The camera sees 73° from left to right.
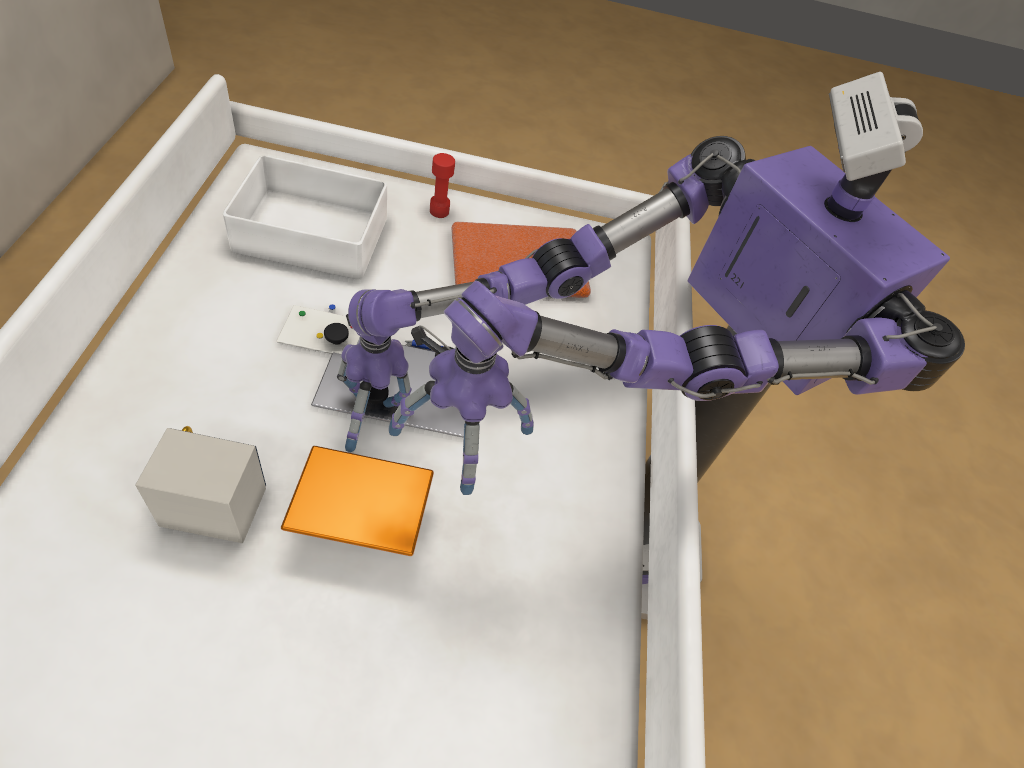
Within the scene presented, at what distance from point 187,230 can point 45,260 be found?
1351 millimetres

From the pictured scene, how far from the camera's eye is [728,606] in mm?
2244

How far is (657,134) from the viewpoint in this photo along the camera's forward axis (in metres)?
3.916

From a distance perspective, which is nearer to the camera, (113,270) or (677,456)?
(677,456)

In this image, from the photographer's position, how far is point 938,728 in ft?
6.922

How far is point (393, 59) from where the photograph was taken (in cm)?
396.2

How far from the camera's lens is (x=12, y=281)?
101.82 inches

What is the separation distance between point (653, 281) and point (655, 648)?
218.3 cm

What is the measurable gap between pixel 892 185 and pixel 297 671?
4145mm

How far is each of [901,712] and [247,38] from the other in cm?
435.4

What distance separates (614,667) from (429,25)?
4.136 m

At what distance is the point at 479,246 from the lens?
183.6 centimetres

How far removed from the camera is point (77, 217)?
2.834 m

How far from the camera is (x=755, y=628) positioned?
2.213 metres

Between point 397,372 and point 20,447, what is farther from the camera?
point 20,447

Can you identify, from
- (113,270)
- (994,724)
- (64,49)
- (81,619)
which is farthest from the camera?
(64,49)

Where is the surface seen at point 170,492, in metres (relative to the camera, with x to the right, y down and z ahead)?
(-0.576, 0.183, 1.159)

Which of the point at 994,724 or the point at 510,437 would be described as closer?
the point at 510,437

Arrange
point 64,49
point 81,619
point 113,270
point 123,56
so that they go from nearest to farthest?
1. point 81,619
2. point 113,270
3. point 64,49
4. point 123,56

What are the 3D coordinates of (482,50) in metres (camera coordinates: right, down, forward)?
(-0.180, -2.031, 4.183)

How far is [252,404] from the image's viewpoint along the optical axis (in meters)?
1.473

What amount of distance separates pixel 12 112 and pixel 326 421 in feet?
6.931

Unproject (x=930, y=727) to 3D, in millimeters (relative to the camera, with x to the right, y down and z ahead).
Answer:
(1284, 1054, 2108)
